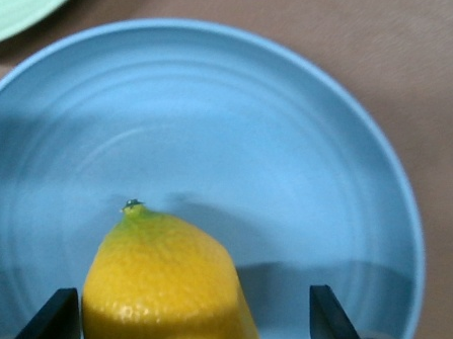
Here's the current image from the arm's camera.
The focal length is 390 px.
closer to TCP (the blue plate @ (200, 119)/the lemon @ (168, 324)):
the lemon
